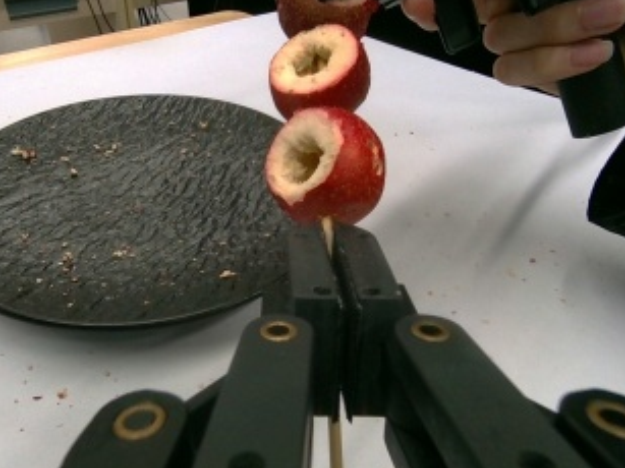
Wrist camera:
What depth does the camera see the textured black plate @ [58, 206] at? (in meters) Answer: Estimated at 0.225 meters.
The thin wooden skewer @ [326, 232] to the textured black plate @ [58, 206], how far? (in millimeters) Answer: They're about 182 millimeters apart.
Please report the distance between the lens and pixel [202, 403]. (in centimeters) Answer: The camera is 6.5 centimeters from pixel [202, 403].
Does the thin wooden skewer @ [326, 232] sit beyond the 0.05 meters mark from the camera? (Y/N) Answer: Y.
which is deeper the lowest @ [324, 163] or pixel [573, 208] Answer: Pixel [573, 208] is farther.
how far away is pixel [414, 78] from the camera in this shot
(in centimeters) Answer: Somewhere near 46.3 centimeters.
